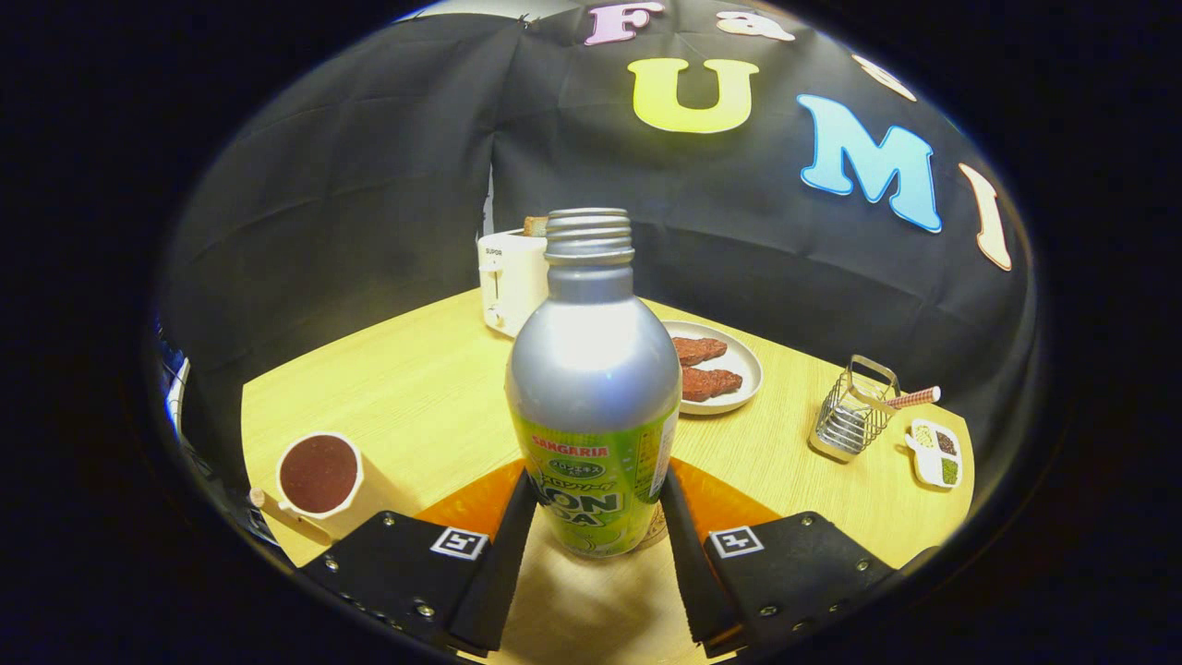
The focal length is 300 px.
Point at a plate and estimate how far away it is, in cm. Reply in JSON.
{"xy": [739, 356], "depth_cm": 36.6}
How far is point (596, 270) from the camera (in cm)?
8.3
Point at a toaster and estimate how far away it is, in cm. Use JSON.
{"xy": [512, 279], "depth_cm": 38.4}
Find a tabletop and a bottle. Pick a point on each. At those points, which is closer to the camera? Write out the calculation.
Tabletop: pixel (405, 389), depth ≈ 33.5 cm
Bottle: pixel (593, 389), depth ≈ 8.0 cm
Depths: 8.0 < 33.5
Closer: bottle
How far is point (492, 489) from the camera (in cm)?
10.7
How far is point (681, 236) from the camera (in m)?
0.57
